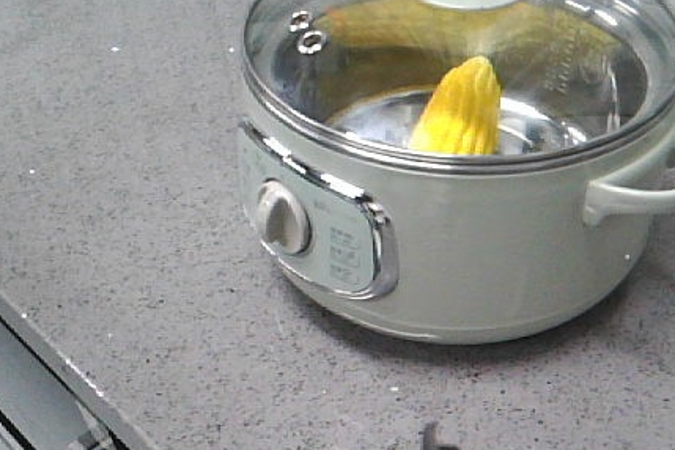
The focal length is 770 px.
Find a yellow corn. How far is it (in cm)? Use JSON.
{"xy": [458, 125], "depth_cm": 44.0}
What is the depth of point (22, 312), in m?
0.462
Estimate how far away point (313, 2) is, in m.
0.464
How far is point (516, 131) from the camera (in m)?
0.508
